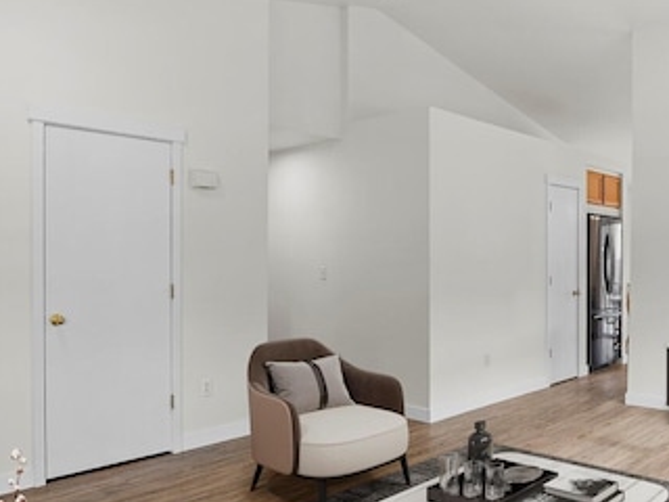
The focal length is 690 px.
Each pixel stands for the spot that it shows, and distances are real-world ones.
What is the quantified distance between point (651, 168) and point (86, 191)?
4154mm

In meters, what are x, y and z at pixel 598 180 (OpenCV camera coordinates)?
(2.89, -0.77, 7.18)

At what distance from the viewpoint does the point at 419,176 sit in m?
5.22

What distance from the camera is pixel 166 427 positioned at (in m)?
4.65

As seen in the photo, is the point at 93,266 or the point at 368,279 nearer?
the point at 93,266

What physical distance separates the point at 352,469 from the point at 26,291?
2.09 m

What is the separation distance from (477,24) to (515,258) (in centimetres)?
205

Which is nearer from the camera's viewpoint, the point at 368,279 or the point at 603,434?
the point at 603,434

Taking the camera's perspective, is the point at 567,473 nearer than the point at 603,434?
Yes

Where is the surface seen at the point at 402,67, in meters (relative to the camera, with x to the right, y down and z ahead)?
(0.62, -1.64, 6.08)

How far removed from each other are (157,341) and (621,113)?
5265 millimetres

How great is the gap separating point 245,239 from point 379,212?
1.16m

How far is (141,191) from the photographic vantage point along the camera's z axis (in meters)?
4.51

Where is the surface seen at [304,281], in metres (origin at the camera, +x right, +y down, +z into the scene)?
(-0.25, 0.27, 6.30)

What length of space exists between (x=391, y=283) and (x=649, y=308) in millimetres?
2094

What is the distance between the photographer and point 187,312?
4.74m

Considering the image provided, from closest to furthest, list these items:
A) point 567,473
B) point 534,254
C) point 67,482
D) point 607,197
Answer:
point 567,473 < point 67,482 < point 534,254 < point 607,197

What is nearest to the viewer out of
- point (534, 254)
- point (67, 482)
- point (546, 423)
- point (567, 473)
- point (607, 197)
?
point (567, 473)

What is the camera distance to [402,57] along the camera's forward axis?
6076mm

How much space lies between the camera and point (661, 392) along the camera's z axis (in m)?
5.23

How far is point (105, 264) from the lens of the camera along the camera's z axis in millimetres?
4380

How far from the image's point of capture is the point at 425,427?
16.6 feet

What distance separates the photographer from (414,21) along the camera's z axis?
19.3ft
